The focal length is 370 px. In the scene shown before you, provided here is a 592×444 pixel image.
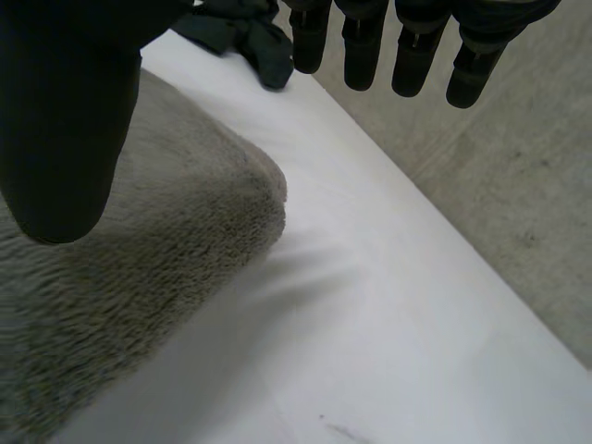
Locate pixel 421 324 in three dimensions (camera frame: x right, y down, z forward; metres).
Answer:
(0.116, 0.095, 0.328)

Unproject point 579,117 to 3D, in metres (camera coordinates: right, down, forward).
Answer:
(0.420, -0.148, 0.528)

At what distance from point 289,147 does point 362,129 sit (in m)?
0.35

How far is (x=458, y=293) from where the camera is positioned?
0.43m

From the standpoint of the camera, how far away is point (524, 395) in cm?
35.5

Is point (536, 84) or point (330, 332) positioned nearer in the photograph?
point (330, 332)

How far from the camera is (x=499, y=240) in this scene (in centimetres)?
60.3

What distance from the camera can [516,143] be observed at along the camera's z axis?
57.9 centimetres

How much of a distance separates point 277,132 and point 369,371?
293mm

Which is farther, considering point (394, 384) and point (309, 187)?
point (309, 187)

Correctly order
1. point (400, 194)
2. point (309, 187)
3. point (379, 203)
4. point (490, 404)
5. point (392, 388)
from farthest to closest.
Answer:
point (400, 194) > point (379, 203) > point (309, 187) > point (490, 404) > point (392, 388)

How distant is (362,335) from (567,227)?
462 mm

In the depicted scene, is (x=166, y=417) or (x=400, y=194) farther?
(x=400, y=194)

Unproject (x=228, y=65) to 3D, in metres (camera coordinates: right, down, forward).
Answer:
(-0.088, -0.212, 0.500)

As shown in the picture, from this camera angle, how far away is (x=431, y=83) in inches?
25.76

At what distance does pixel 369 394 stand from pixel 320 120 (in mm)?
450

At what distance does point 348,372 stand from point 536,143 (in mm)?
522

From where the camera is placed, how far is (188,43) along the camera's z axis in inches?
18.45

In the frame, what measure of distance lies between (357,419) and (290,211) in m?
0.18

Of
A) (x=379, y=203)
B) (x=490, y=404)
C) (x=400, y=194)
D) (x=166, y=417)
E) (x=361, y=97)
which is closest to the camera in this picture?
(x=166, y=417)

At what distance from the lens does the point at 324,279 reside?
0.29 m

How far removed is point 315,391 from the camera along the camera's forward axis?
20.9cm

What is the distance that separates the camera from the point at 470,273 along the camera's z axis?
0.52 metres
